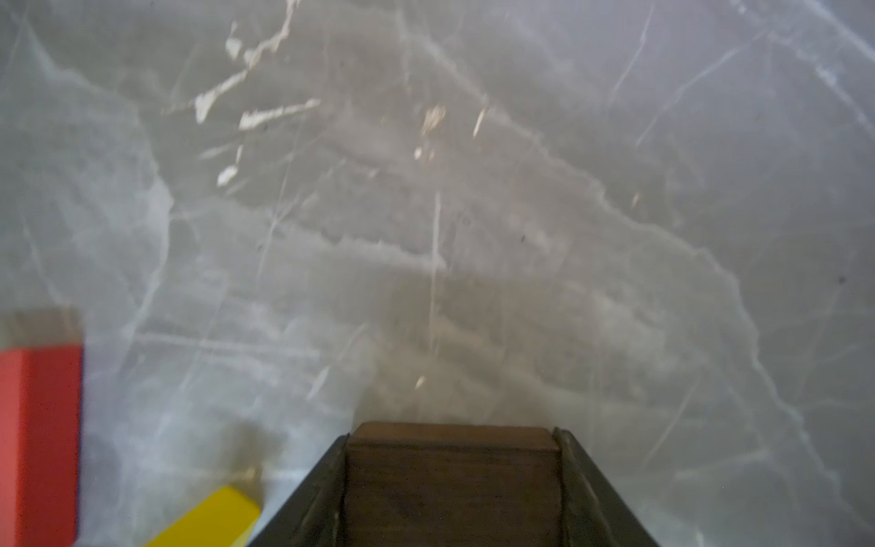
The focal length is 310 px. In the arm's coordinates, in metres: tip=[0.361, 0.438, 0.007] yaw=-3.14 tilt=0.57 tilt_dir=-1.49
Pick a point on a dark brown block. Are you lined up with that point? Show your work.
Dark brown block: pixel (452, 483)
Where the gripper would land: (448, 450)
Gap right in the picture ≈ 0.002 m
Gap up in the picture ≈ 0.000 m
Picture right, in the arm's axes = (cos(yaw), sin(yaw)) = (cos(-3.14), sin(-3.14)) = (-1.000, -0.002)
Picture up, in the arm's axes = (-sin(yaw), cos(yaw)) = (0.002, -1.000)
Move = gap right × picture right + gap up × picture up = 0.002 × (-1.000, -0.002) + 0.000 × (0.002, -1.000) = (-0.002, 0.000) m
Goal = tip + move = (0.361, 0.438) + (-0.002, 0.000) = (0.359, 0.438) m
Distance to move = √((-0.002)² + 0.000²) = 0.002 m
Lined up (within 0.02 m)? 0.002 < 0.02, so yes
